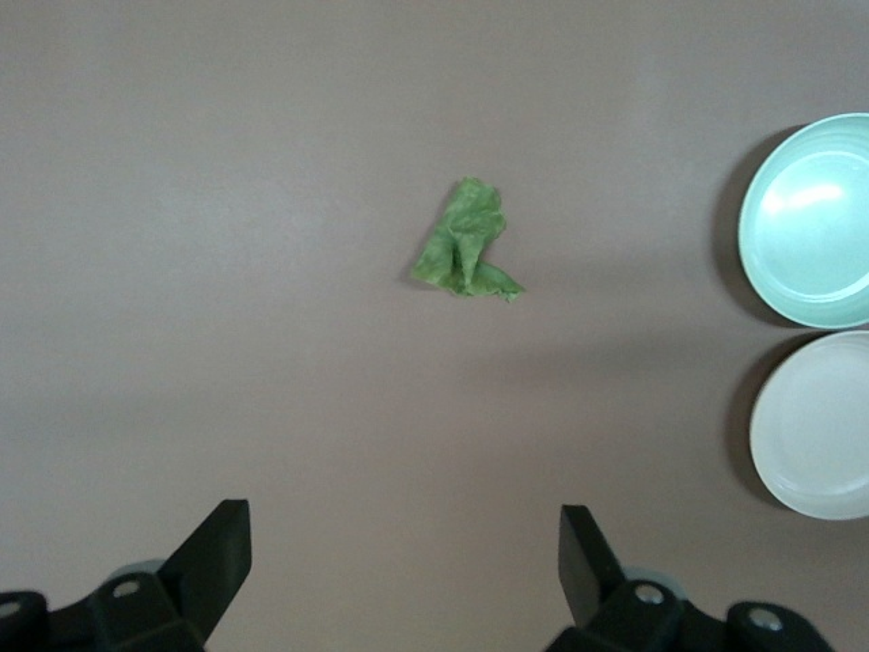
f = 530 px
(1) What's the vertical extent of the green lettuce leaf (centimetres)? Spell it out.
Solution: three centimetres
